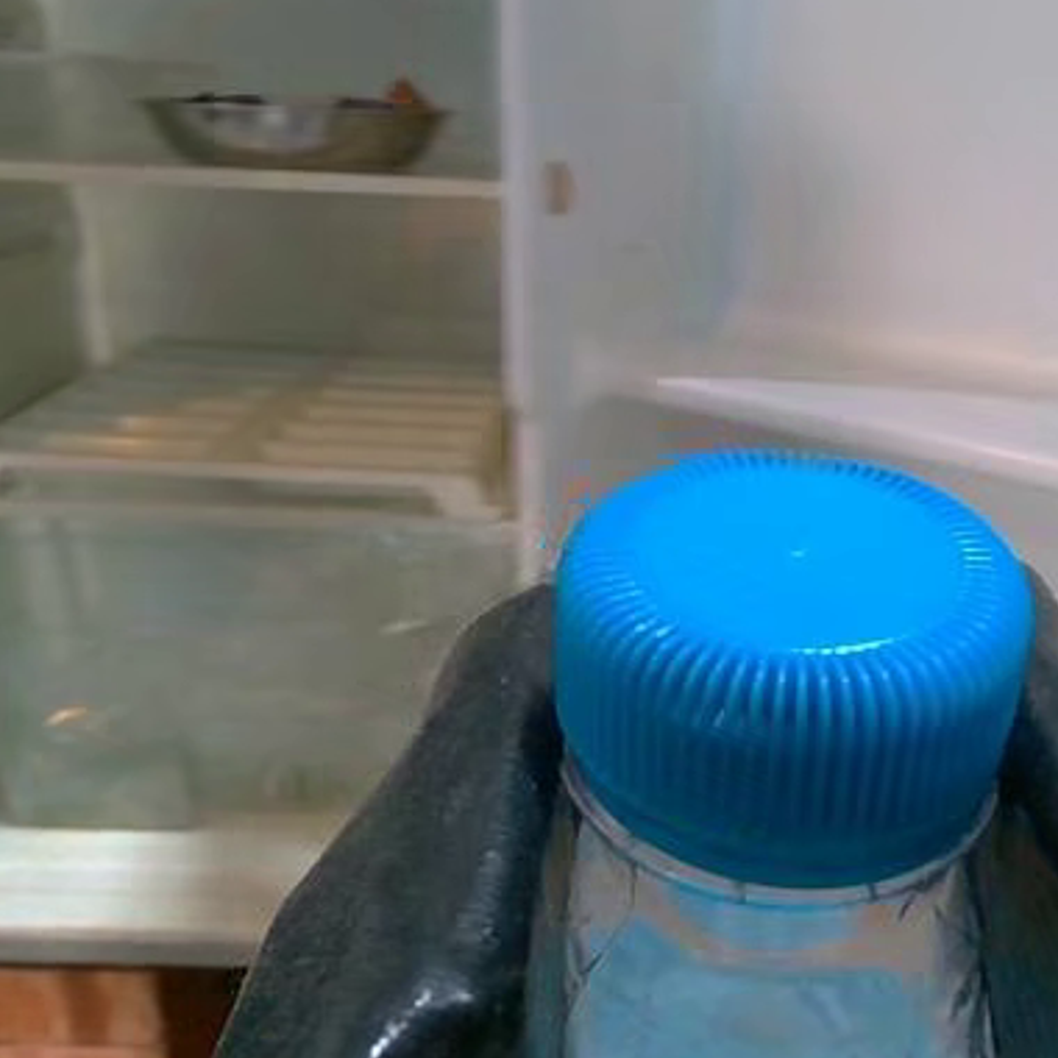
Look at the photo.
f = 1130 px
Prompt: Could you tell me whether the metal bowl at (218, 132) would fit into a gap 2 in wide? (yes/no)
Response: Yes

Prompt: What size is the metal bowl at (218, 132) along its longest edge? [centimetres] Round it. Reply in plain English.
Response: The longest side of the metal bowl at (218, 132) is approximately 13 cm.

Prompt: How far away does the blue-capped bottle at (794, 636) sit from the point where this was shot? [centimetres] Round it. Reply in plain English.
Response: The blue-capped bottle at (794, 636) appears at a camera distance of 6 cm.

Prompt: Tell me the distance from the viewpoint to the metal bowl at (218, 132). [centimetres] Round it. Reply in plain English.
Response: The z-distance from the camera to the metal bowl at (218, 132) is 53 cm.

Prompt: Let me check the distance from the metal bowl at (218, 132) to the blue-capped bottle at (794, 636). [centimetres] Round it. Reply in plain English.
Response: A straight line from the metal bowl at (218, 132) to the blue-capped bottle at (794, 636) would be 56 cm long.

